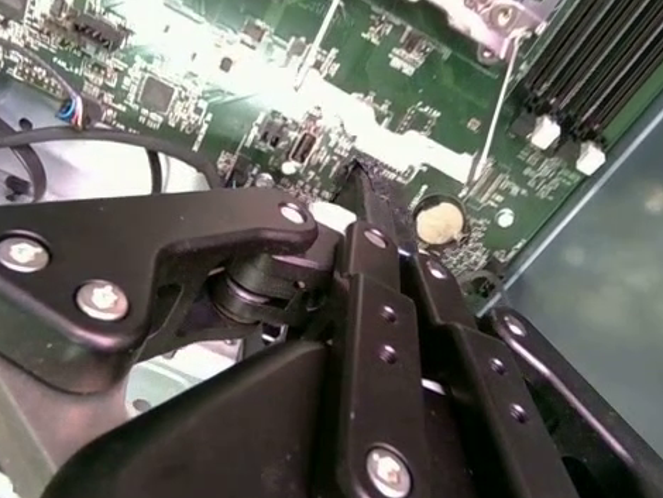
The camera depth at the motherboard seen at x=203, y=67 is 0.21 m.
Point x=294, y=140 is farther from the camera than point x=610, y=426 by 0.12 m.
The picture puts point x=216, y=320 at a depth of 0.11 m.
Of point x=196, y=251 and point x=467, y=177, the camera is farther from point x=467, y=177.
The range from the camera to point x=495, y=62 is 0.20 m.
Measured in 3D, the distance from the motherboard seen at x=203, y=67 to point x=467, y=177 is 0.11 m.
